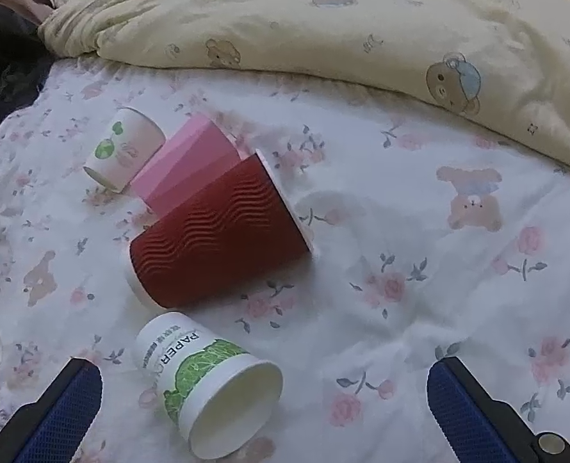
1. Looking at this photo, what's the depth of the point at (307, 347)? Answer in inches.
The depth is 10.1in.
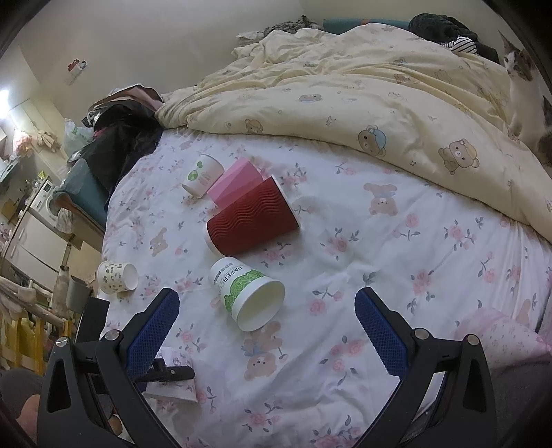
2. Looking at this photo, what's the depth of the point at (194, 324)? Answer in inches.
The depth is 11.0in.
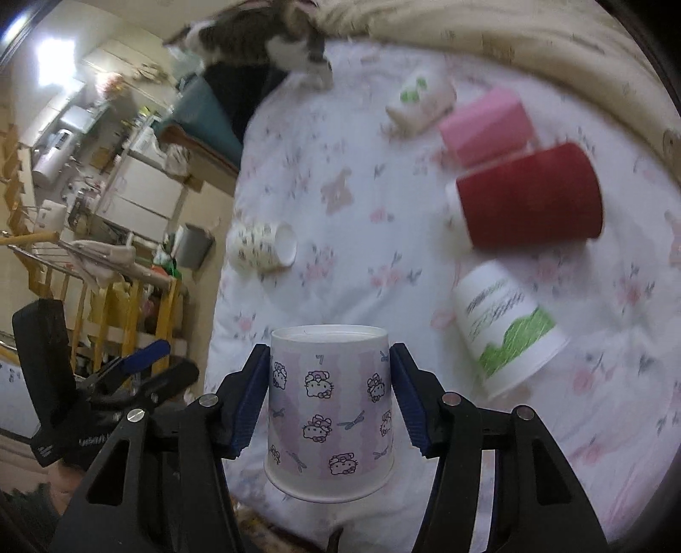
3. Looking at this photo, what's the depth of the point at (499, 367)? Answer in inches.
The depth is 5.0in.
